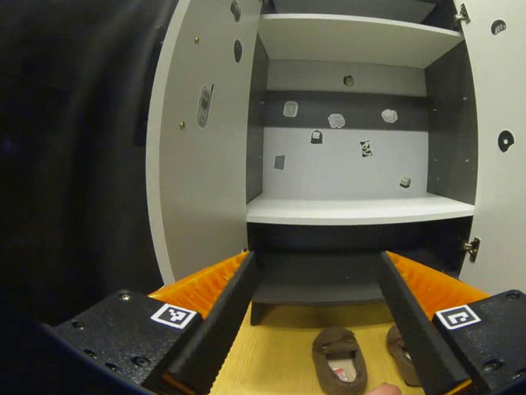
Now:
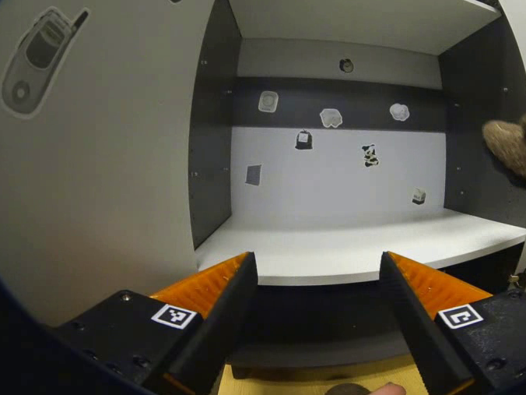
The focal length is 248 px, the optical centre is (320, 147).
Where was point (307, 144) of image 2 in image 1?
[319, 140]
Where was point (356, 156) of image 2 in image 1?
[355, 149]
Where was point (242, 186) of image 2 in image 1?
[271, 170]
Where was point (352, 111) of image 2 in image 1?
[352, 115]
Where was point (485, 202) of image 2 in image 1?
[453, 186]
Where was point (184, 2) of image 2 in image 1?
[242, 61]
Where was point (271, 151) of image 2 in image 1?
[293, 145]
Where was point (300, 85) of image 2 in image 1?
[314, 96]
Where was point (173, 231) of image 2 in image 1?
[238, 186]
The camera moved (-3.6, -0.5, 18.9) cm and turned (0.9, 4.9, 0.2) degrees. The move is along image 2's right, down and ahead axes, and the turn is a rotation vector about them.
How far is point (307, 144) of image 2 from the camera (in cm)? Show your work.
Same point in image 1: (319, 140)
Lens distortion: small
With the camera's turn undone = (319, 140) rotated by (-0.9, -4.9, -0.2) degrees = (298, 144)
Parallax in x = 298 - 307 = -9 px, too small to triangulate
Depth by eye: about 51.7 cm
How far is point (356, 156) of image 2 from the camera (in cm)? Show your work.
Same point in image 1: (355, 149)
Lens distortion: small
With the camera's turn undone = (355, 149) rotated by (-0.9, -4.9, -0.2) degrees = (334, 153)
Parallax in x = 334 - 356 = -22 px
Pixels from centre = 334 - 320 = 14 px
Depth = (focal length * move right - pixels from centre * move ahead) / parallax = (248 * (-3.6) - 14 * 18.9) / (-22) = (-892.8 - 264.6) / (-22) = -1157.4 / (-22) = 52.6 cm
